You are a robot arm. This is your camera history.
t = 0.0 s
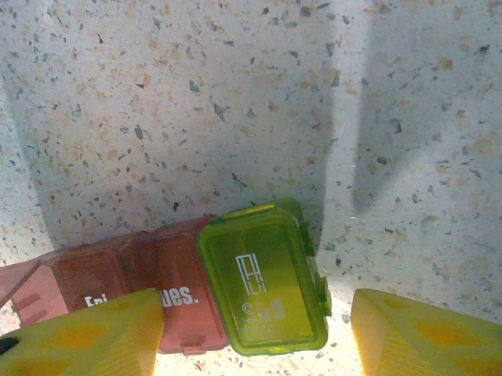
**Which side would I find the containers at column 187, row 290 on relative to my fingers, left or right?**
left

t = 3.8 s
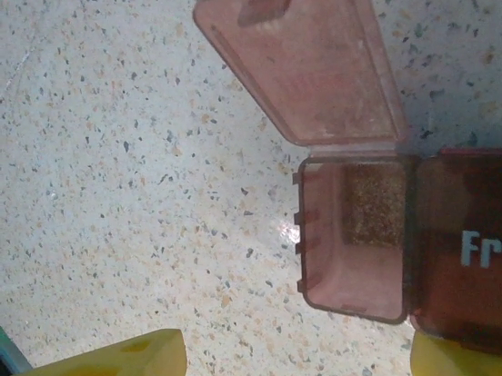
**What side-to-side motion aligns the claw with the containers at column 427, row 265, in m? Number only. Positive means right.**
0.027

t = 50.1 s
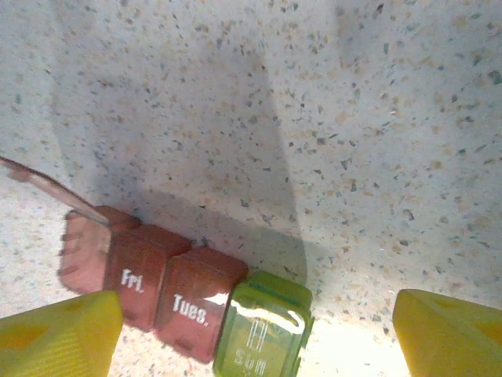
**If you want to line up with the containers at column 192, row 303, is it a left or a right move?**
left

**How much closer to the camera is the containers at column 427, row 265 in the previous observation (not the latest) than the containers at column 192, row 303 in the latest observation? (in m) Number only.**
0.044

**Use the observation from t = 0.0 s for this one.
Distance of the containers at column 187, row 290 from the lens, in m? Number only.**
0.091

